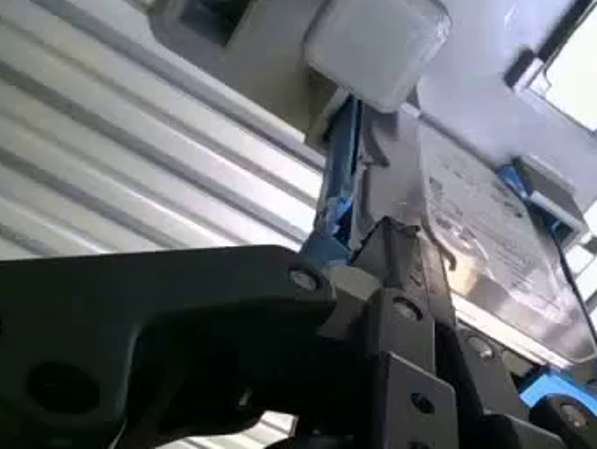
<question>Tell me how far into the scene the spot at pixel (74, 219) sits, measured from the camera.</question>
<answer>~368 millimeters</answer>
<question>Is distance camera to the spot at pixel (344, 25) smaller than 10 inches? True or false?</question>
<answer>true</answer>
